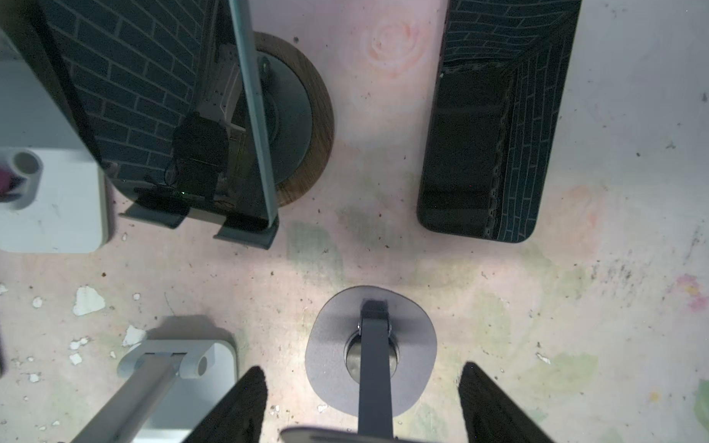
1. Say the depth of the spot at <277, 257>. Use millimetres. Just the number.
165
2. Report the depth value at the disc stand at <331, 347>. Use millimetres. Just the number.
169
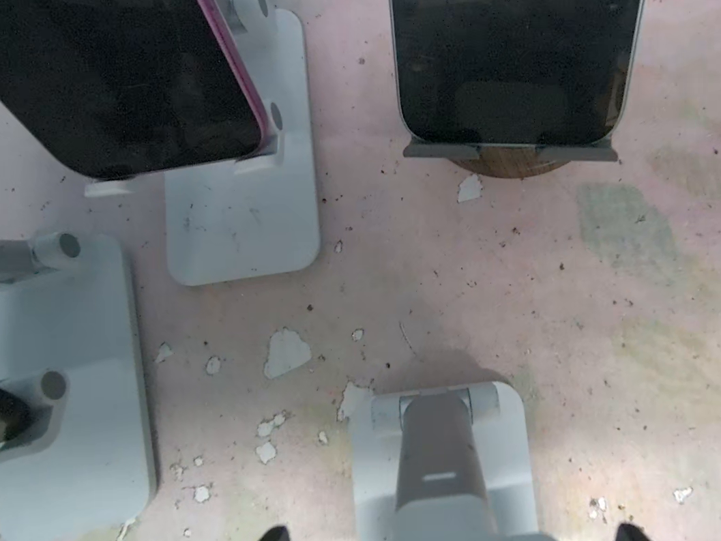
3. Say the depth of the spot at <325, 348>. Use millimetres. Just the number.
193
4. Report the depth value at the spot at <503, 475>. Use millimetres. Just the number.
162
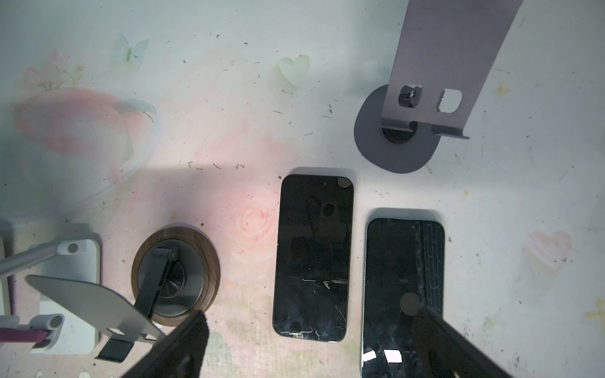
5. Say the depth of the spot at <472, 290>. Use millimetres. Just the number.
201
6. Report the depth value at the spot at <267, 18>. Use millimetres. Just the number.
238
